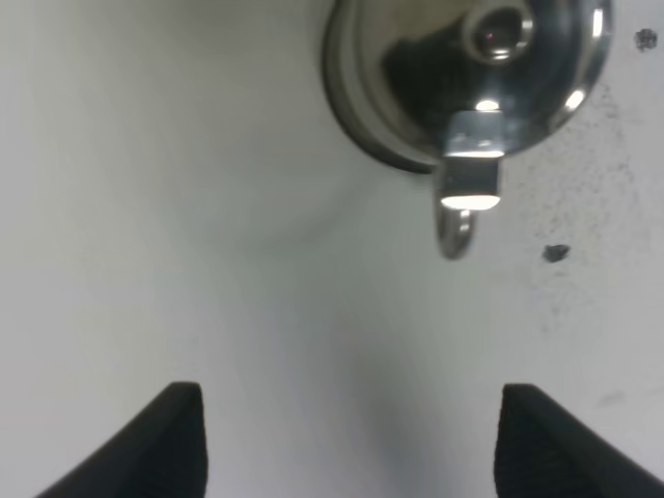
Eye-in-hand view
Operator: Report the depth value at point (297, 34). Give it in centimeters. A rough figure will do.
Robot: 27 centimeters.
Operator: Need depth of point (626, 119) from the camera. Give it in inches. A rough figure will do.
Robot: 11 inches.
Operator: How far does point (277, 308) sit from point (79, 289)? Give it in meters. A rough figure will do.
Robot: 0.09 meters.
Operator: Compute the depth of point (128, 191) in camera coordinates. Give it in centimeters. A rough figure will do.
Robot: 29 centimeters.
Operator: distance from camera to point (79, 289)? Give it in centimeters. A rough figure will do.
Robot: 29 centimeters.
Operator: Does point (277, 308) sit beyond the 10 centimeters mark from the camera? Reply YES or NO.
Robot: YES.
